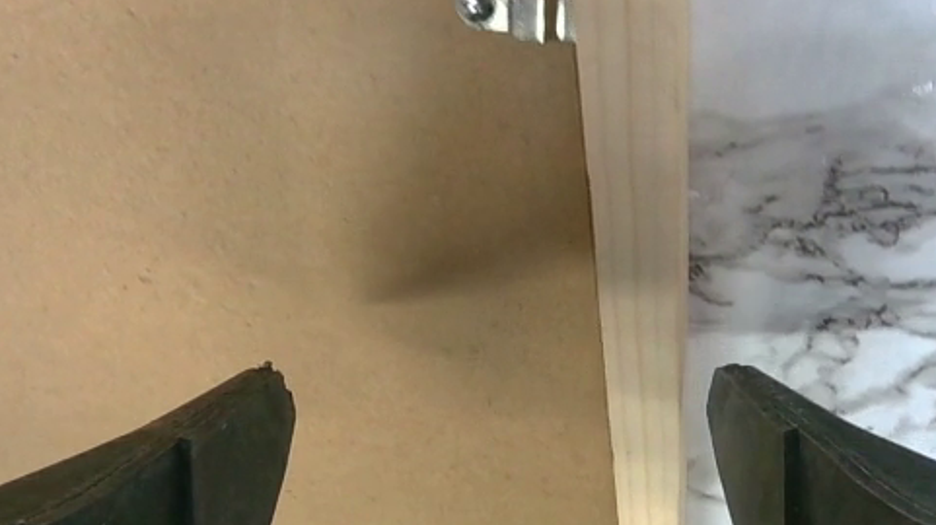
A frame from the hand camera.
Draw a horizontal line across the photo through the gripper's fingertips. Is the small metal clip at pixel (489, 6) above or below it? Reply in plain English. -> In the photo, the small metal clip at pixel (489, 6) is above the gripper's fingertips.
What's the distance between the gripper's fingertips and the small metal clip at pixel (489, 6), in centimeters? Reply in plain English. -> Straight-line range from the fingertips to the small metal clip at pixel (489, 6): 7.0 cm.
